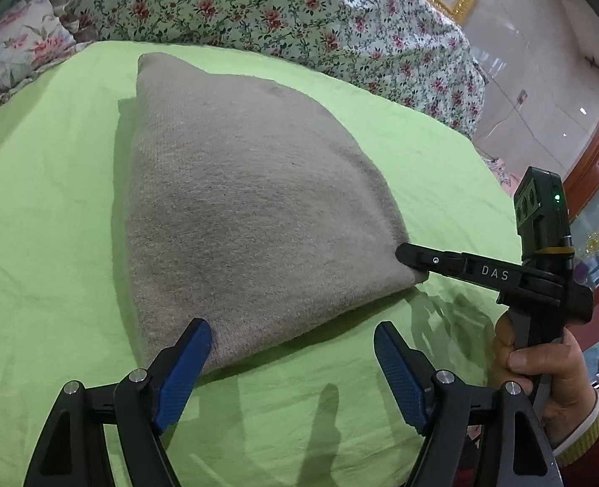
* **3D distance between the spot at pixel (269, 150) and the spot at pixel (377, 117):** 0.442 m
* **measured depth of the spot at pixel (385, 81):** 0.596 m
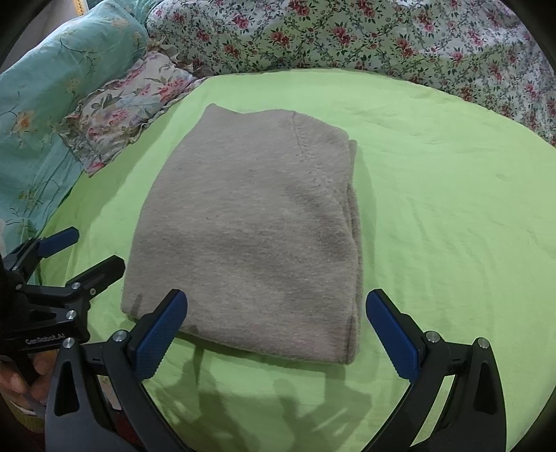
* **3D distance between the spot at pixel (122, 216) and the spot at pixel (195, 282):** 0.242 m
* **measured depth of the spot at pixel (375, 389):** 0.124 m
